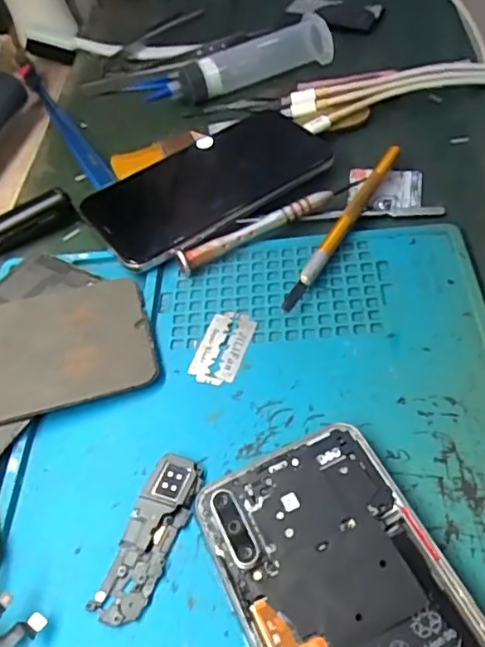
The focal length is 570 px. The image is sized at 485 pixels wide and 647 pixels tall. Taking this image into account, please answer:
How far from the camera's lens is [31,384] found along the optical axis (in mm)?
258

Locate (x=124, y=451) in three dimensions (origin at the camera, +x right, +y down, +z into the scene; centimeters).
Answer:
(-5.0, 5.5, 24.2)

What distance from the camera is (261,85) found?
1.356ft

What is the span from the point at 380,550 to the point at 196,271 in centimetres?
17.1

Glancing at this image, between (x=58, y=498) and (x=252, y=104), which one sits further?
(x=252, y=104)

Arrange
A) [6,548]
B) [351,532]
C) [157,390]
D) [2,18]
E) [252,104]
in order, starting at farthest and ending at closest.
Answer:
1. [2,18]
2. [252,104]
3. [157,390]
4. [6,548]
5. [351,532]

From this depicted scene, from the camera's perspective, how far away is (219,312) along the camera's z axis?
0.936 ft

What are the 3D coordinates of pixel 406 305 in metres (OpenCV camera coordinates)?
(0.079, -0.008, 0.268)

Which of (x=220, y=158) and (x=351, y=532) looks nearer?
(x=351, y=532)

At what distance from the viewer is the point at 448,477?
0.696ft

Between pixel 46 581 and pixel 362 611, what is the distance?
0.115 metres

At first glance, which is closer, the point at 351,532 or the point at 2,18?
the point at 351,532

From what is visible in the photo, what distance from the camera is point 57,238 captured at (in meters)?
0.340

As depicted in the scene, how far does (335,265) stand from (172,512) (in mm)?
148

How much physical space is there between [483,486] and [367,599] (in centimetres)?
6.4

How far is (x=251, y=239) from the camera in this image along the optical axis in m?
0.307

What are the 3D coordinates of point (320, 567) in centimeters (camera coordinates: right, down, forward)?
(2.7, 8.5, 19.1)

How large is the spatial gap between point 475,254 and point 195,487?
18.2 centimetres

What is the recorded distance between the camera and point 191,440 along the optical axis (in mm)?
240

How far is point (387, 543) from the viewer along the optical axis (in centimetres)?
19.3

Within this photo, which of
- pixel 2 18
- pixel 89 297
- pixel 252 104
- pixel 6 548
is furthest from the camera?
pixel 2 18

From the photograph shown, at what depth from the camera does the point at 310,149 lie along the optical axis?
34.7 cm

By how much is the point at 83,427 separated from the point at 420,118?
27.8 cm
